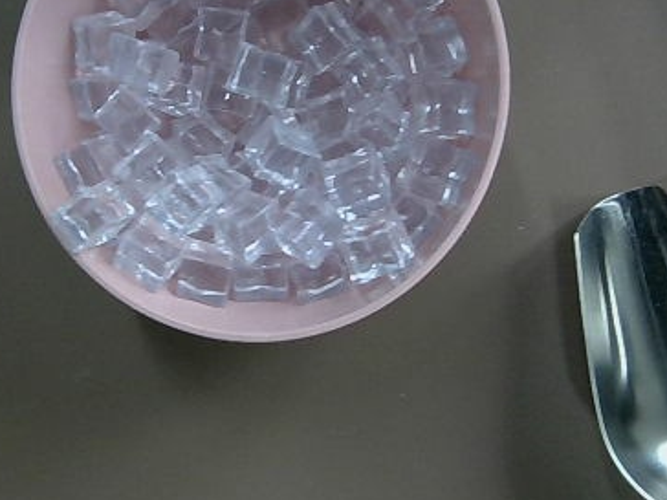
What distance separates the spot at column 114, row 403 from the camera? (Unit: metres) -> 0.444
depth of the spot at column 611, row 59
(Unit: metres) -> 0.404
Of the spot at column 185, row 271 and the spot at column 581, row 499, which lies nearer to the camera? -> spot at column 185, row 271
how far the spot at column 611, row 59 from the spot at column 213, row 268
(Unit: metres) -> 0.212
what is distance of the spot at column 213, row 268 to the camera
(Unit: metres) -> 0.356
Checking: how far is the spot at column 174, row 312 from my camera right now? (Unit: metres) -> 0.336
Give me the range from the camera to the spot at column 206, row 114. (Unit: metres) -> 0.373
